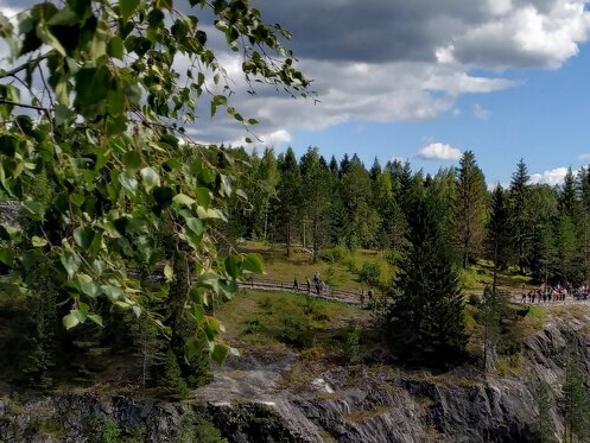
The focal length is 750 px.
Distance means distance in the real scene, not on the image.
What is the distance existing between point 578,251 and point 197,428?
134 feet

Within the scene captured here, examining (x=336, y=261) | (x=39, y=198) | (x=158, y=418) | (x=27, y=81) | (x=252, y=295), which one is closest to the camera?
(x=27, y=81)

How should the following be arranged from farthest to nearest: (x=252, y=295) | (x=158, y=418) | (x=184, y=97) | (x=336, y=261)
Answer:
1. (x=336, y=261)
2. (x=252, y=295)
3. (x=158, y=418)
4. (x=184, y=97)

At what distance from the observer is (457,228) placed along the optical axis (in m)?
67.0

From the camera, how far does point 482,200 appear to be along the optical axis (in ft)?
240

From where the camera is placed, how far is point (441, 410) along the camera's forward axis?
51.0 meters

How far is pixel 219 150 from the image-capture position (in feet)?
11.3

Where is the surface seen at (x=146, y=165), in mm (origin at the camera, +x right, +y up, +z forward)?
(-429, 165, 2317)

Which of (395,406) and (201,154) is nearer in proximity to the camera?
(201,154)

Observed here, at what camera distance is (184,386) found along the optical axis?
46.9 m

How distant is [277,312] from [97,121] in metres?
56.1

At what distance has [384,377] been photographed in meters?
52.2

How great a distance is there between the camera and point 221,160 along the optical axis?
349 centimetres

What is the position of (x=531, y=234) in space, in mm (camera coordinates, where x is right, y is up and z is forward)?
(22516, -1265, 68847)

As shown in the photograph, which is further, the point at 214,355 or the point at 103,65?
the point at 214,355

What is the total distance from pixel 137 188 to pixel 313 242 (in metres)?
72.4

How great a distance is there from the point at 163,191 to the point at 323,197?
74112 millimetres

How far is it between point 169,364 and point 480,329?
76.9 ft

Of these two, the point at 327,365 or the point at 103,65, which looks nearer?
the point at 103,65

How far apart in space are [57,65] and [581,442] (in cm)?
5631

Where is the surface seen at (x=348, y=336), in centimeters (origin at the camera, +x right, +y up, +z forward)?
(398, -840, 5452)

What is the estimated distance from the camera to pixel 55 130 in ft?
9.70

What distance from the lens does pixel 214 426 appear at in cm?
4495
